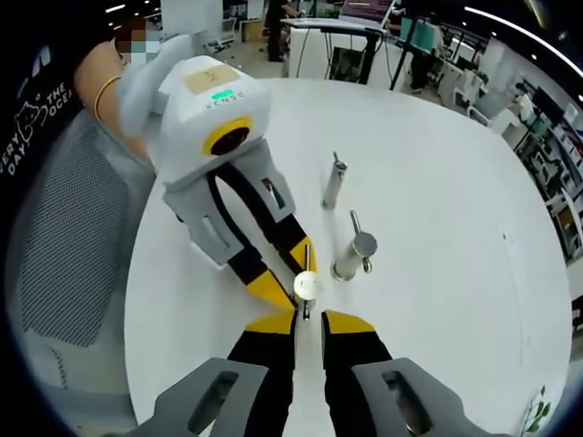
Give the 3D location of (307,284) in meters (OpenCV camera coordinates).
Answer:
(0.010, 0.041, 0.122)

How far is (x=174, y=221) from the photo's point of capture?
21.4 centimetres

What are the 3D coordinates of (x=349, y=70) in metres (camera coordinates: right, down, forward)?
(0.590, -1.565, 1.653)

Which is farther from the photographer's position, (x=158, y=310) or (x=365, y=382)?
(x=158, y=310)

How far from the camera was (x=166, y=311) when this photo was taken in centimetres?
16.1

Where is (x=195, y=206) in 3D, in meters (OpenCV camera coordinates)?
(-0.063, -0.008, 0.121)

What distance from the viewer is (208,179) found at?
126 mm

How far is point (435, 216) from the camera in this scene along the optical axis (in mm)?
230

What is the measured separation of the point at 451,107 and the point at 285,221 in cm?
240.5

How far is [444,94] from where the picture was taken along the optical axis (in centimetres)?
152.2

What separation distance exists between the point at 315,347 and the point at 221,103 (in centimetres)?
18.8

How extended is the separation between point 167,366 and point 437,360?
282mm

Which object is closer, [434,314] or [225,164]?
[225,164]

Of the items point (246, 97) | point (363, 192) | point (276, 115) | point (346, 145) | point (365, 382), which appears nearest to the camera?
point (365, 382)

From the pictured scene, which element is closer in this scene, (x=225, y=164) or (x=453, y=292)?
(x=225, y=164)

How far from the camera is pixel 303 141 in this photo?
0.29 metres

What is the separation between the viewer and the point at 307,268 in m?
0.15

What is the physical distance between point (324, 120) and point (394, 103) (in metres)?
0.24

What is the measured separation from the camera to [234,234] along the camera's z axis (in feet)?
0.43

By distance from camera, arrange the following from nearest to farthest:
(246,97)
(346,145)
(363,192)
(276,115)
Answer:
(246,97) → (363,192) → (346,145) → (276,115)

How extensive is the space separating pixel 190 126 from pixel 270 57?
3789 millimetres

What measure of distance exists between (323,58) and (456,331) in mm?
1960

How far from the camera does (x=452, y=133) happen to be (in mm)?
368
